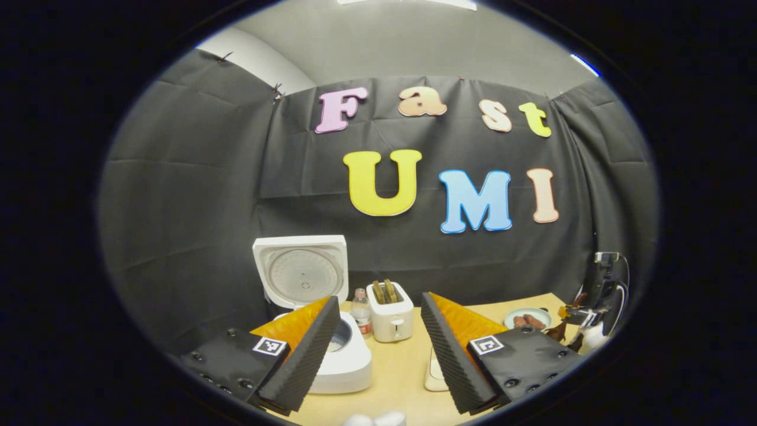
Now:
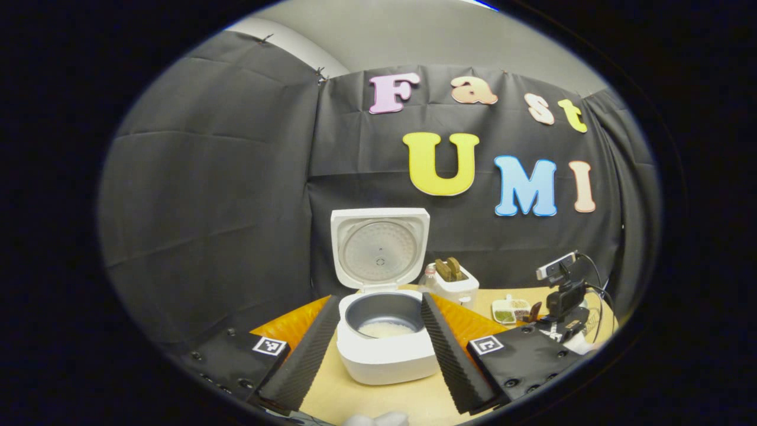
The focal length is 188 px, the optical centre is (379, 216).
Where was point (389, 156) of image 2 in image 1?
[331, 177]
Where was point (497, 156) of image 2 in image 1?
[443, 171]
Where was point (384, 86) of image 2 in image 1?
[332, 103]
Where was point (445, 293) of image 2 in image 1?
[376, 315]
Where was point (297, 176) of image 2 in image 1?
[247, 198]
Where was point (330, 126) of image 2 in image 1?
[279, 147]
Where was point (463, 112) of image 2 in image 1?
[408, 126]
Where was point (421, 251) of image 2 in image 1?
[344, 277]
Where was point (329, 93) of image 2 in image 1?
[282, 112]
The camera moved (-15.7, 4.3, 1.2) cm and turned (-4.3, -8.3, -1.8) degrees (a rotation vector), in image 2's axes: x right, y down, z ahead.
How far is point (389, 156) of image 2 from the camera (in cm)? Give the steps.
Match in image 1: (331, 177)
Lens distortion: too large to triangulate
Depth ≈ 92.4 cm
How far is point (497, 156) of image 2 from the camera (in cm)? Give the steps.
Match in image 1: (443, 171)
Lens distortion: too large to triangulate
Depth ≈ 76.0 cm
